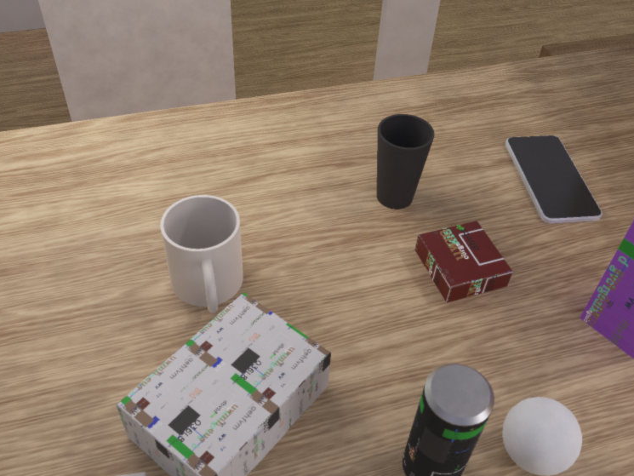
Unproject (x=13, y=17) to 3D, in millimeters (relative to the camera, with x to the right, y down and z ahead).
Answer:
(-1133, -822, 2502)

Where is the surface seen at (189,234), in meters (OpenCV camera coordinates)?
(-0.140, -0.004, 0.736)

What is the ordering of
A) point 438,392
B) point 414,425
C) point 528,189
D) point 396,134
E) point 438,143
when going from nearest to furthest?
point 438,392
point 414,425
point 396,134
point 528,189
point 438,143

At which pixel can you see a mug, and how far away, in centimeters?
(193,265), 66.6 centimeters

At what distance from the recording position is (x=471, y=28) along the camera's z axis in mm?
2707

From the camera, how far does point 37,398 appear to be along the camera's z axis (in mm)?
635

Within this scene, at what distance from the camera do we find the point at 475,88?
1.015 metres

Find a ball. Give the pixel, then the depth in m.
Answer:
(542, 436), 0.563 m

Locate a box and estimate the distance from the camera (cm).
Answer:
(225, 397), 57.7 cm

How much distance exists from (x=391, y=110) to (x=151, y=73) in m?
1.071

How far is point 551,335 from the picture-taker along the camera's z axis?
71.0 centimetres

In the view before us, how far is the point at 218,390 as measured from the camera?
0.581 meters

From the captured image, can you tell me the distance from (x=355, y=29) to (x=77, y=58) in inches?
49.42

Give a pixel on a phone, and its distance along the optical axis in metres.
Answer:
[552,180], 0.866 metres

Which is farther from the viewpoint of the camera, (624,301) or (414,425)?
(624,301)

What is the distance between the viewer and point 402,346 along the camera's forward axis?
0.692 m

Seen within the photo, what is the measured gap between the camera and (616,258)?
0.650 m

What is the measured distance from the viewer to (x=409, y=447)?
568 mm

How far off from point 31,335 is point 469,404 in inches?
17.47

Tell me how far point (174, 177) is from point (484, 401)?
1.659 ft

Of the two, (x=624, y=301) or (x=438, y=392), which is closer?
(x=438, y=392)
